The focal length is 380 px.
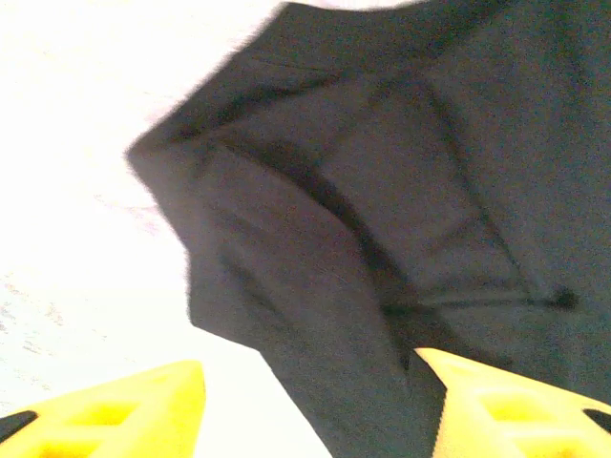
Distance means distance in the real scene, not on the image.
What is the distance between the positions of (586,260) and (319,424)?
0.484 ft

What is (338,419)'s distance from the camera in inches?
7.08

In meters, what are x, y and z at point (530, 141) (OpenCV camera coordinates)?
(0.097, -0.037, 0.158)

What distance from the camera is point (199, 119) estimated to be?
15.7cm

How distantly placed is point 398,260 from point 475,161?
54 millimetres

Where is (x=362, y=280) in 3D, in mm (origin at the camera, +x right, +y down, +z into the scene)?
(24, 19, 146)

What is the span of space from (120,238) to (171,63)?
78 millimetres

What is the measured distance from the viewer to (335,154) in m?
0.160

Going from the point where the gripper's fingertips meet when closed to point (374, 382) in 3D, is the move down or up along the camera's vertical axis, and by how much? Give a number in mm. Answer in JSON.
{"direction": "down", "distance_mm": 31}

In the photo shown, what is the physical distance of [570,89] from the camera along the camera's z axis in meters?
0.153

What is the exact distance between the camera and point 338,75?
152mm

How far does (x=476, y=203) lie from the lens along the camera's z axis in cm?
16.4

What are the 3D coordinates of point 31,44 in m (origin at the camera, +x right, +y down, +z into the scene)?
(-0.108, -0.075, 0.150)

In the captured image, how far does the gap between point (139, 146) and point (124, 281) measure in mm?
62

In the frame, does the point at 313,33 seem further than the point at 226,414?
No

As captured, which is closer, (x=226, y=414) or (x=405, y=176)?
(x=405, y=176)

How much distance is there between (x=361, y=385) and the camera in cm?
16.4

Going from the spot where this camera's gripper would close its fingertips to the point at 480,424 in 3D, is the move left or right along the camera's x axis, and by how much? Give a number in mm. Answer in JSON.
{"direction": "right", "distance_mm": 27}

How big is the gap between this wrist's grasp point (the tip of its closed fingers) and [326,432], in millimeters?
115

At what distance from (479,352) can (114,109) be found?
0.198 metres

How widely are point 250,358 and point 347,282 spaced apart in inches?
2.79

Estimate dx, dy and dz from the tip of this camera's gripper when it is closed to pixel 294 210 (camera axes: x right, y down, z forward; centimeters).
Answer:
(-0.4, -4.2, 4.7)

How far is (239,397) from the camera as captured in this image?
186 mm

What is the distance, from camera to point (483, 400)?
0.070 m
